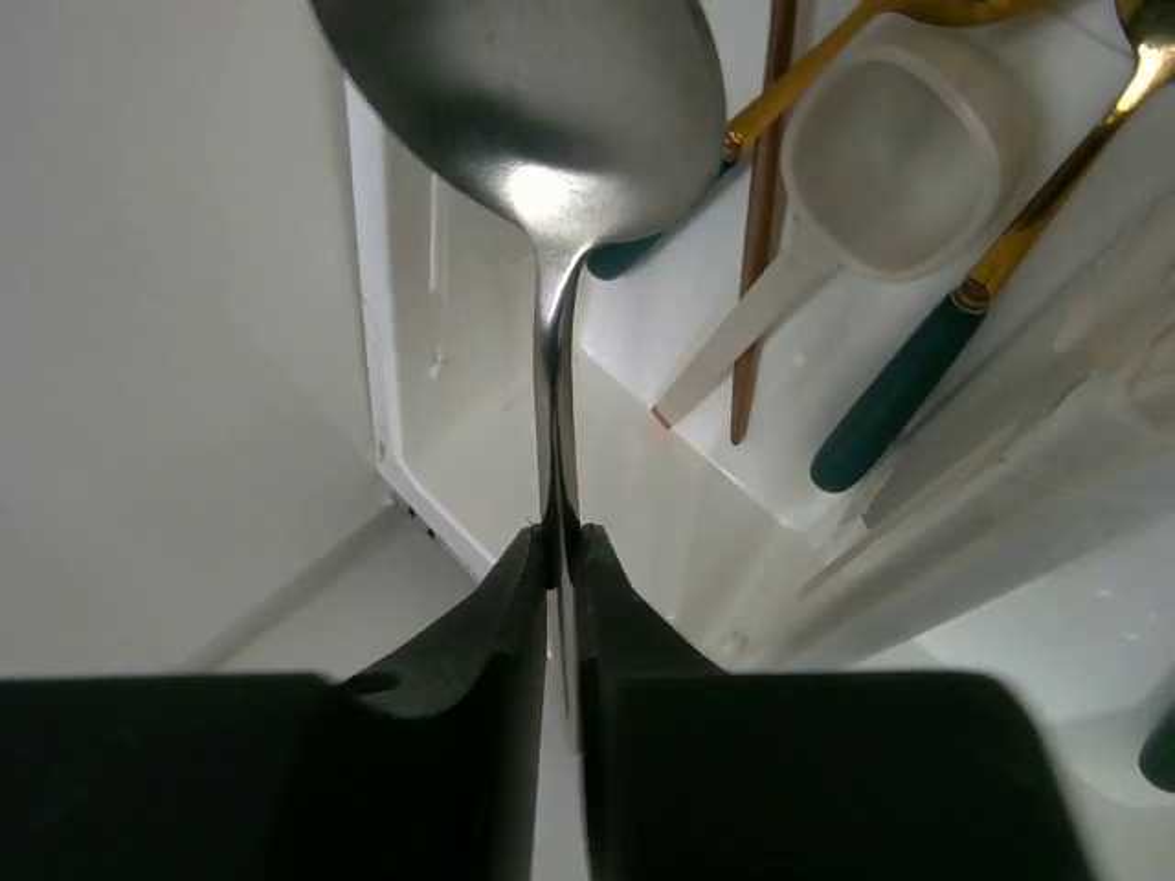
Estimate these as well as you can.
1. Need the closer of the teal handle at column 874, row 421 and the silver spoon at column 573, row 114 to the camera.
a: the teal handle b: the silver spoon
b: the silver spoon
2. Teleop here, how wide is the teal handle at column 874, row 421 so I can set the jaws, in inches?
0.5 in
